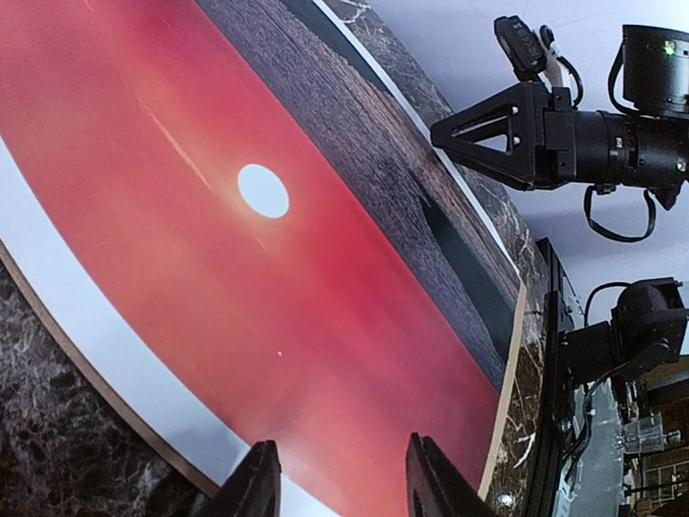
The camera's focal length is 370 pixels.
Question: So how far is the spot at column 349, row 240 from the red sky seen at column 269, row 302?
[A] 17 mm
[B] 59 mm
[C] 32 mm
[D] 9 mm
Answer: [B]

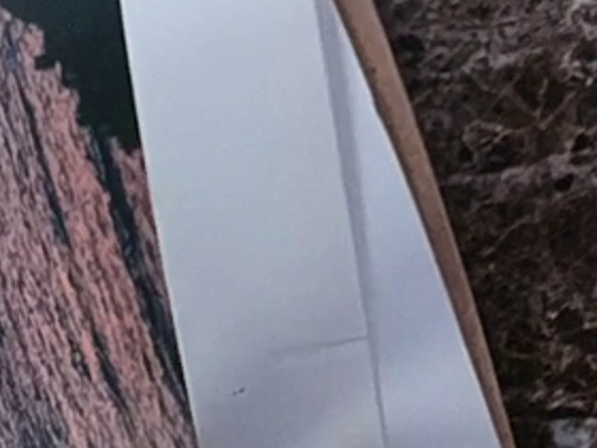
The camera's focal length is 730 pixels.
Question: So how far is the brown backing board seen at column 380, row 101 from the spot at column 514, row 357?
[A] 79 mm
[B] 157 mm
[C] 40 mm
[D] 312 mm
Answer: [C]

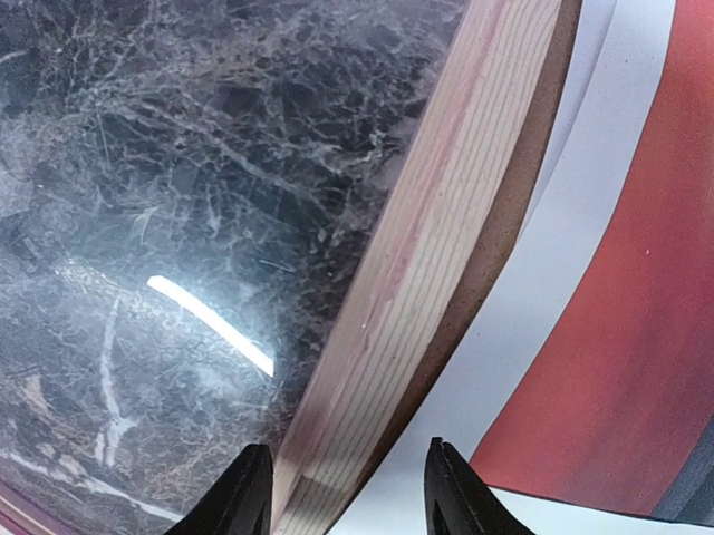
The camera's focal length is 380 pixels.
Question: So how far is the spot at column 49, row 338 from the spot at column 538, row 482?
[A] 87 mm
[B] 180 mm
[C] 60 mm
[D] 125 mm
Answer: [B]

